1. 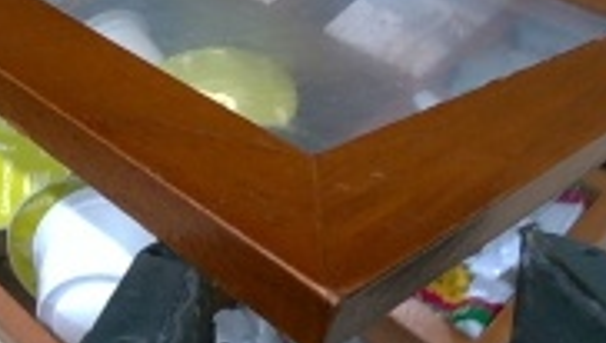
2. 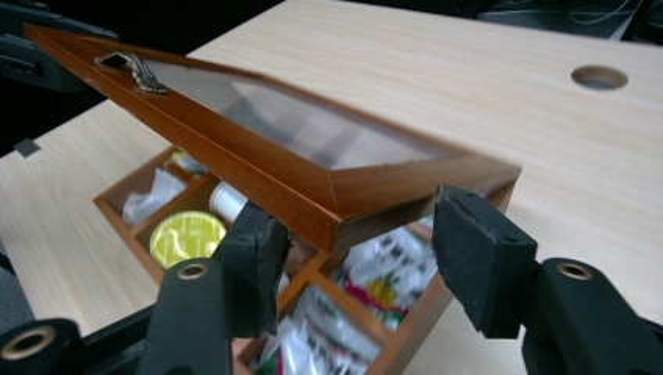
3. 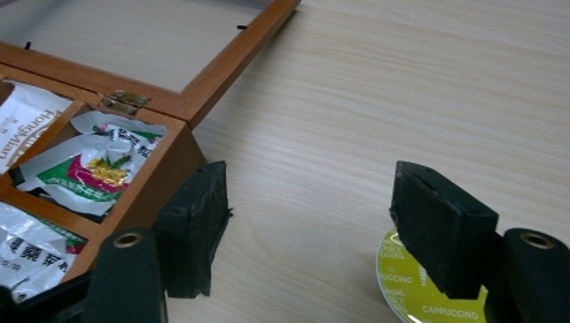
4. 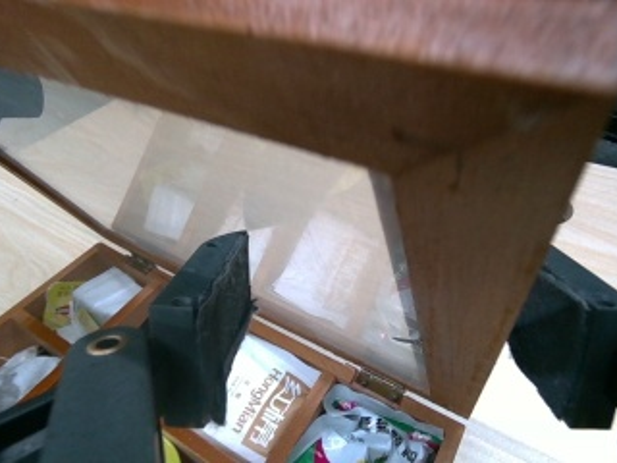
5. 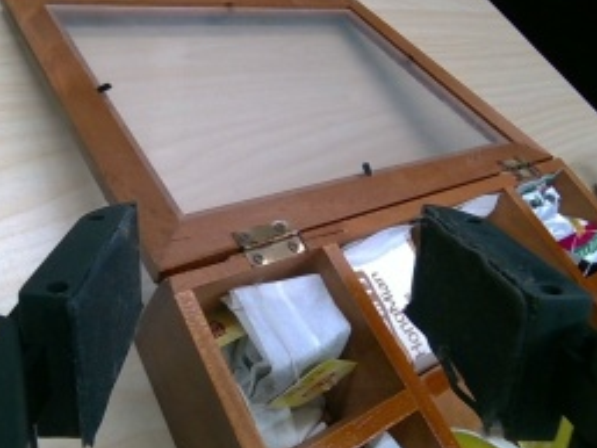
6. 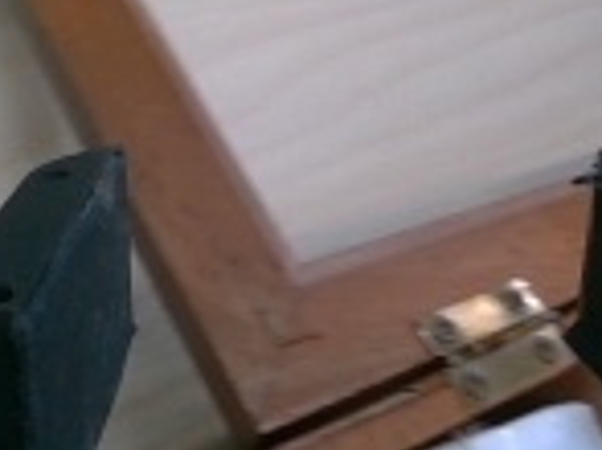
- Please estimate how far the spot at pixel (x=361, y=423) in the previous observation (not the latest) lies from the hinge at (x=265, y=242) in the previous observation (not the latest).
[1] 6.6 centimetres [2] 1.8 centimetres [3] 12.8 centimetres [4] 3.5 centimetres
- 1
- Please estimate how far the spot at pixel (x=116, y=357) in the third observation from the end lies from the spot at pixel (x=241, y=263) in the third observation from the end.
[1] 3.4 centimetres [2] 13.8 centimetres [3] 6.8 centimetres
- 1
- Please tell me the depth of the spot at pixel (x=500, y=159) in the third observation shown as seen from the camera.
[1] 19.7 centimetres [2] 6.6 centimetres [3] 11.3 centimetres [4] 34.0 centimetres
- 1
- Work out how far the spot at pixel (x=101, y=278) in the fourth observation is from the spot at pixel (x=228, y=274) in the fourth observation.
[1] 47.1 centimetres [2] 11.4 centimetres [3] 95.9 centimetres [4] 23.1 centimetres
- 4
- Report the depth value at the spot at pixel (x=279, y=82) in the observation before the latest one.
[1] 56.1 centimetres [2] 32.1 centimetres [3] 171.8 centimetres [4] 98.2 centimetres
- 2
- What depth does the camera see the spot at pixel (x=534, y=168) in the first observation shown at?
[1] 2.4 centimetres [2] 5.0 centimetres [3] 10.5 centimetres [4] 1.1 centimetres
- 3
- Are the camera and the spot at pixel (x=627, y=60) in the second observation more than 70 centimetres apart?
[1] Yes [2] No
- 2
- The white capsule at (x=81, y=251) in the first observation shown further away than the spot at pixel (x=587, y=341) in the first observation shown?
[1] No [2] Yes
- 2
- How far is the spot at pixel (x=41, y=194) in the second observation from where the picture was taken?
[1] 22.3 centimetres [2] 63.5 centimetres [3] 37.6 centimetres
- 3
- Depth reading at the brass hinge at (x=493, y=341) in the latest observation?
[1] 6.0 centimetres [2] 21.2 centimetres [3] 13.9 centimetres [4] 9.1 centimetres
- 3
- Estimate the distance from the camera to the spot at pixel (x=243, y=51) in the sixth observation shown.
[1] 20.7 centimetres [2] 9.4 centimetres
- 1
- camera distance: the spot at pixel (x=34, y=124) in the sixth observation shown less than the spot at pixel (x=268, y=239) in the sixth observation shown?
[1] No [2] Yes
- 1
